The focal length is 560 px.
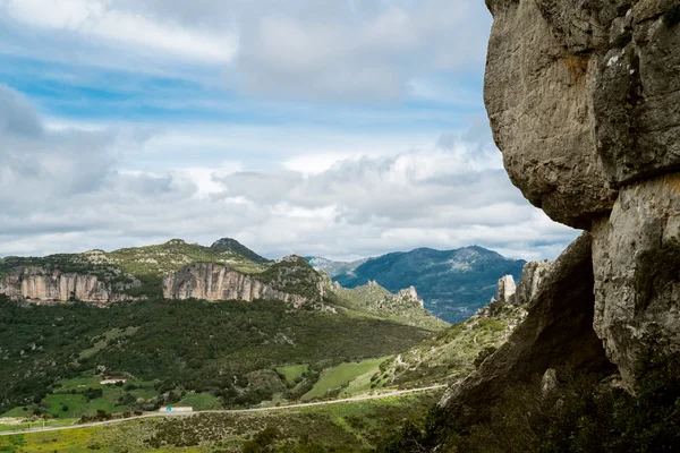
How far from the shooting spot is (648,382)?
15195mm

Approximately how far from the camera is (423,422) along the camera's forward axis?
32375 mm

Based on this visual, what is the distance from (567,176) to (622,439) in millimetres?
9188

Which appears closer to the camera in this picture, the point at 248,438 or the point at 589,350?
the point at 589,350

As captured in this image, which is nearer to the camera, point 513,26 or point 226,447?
point 513,26

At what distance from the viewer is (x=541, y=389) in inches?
979

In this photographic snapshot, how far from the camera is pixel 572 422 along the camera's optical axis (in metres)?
19.2

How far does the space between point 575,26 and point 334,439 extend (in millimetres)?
50401

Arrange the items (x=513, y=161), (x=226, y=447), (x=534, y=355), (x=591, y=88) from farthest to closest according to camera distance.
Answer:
(x=226, y=447) > (x=534, y=355) > (x=513, y=161) > (x=591, y=88)

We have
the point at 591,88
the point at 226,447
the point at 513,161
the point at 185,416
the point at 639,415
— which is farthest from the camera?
the point at 185,416

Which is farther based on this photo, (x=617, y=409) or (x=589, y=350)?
(x=589, y=350)

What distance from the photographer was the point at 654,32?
1480cm

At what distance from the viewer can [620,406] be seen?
53.5 feet

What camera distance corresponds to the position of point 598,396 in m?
19.6

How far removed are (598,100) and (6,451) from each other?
60774 mm

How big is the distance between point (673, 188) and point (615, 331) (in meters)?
4.69

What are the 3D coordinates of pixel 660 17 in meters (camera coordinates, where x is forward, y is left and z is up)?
(14.79, -8.49, 5.55)

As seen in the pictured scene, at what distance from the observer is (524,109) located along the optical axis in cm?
2214

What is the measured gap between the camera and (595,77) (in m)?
16.9

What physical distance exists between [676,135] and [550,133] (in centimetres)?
599

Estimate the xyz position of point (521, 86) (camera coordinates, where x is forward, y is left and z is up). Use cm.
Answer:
(2241, -731, 562)

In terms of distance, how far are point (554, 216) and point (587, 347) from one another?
26.1 feet

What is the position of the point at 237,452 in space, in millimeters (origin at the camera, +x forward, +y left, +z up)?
(52219, 9605, -21172)
